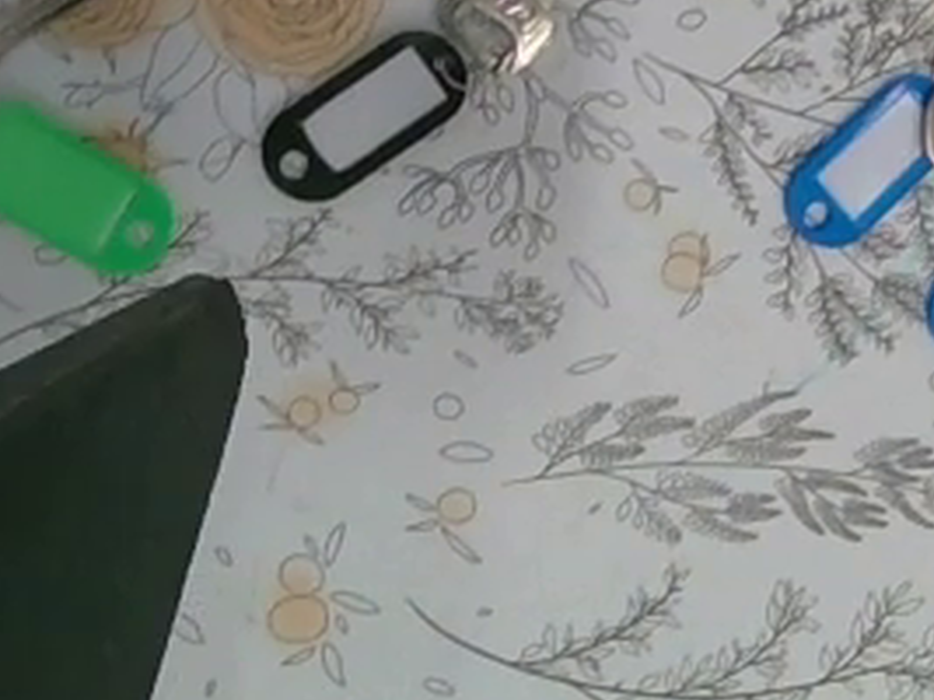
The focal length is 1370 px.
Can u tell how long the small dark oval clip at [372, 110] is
The true length of the small dark oval clip at [372, 110], not its pixel size, is 4.8 cm.
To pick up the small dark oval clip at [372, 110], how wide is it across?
The breadth of the small dark oval clip at [372, 110] is about 2.1 cm.
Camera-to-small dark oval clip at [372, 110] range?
The distance between the lens and the small dark oval clip at [372, 110] is 29.6 cm.
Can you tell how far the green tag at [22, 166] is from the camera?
The estimated depth of the green tag at [22, 166] from the camera is 28.1 cm.
